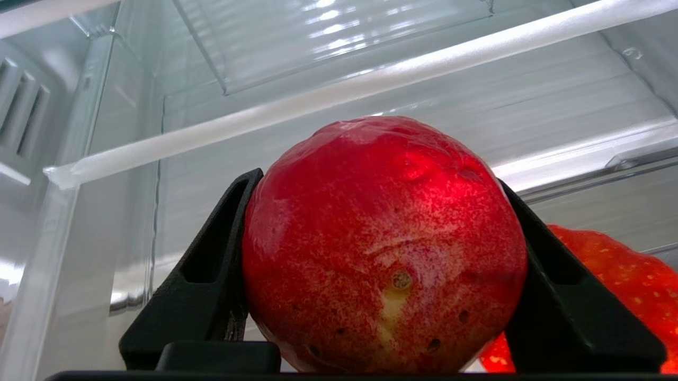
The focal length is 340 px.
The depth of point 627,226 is 0.235 meters.
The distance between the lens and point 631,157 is 0.255 meters.
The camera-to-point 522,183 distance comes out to 0.263 meters.
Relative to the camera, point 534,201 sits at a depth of 0.254 meters.
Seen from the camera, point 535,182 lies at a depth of 0.260 meters.
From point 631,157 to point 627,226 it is 0.056 meters.
